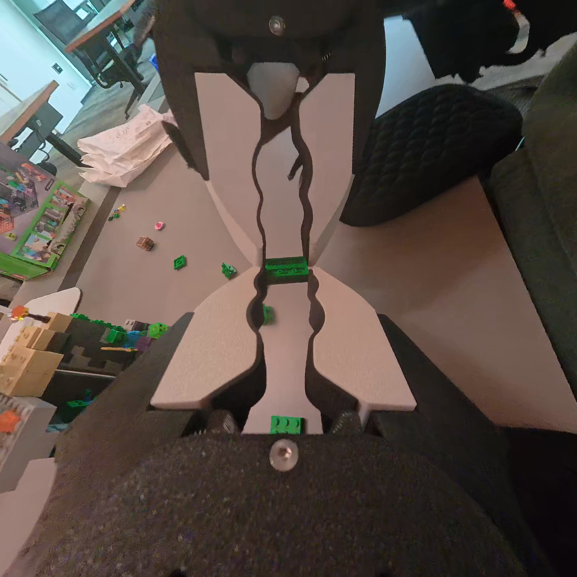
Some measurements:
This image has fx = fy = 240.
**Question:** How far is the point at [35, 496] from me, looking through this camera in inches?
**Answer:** 10 inches.

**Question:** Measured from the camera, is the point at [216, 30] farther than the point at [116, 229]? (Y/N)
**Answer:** N.

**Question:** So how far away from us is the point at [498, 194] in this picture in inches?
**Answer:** 8 inches.

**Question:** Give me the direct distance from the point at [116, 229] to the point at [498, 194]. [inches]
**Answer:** 21 inches.

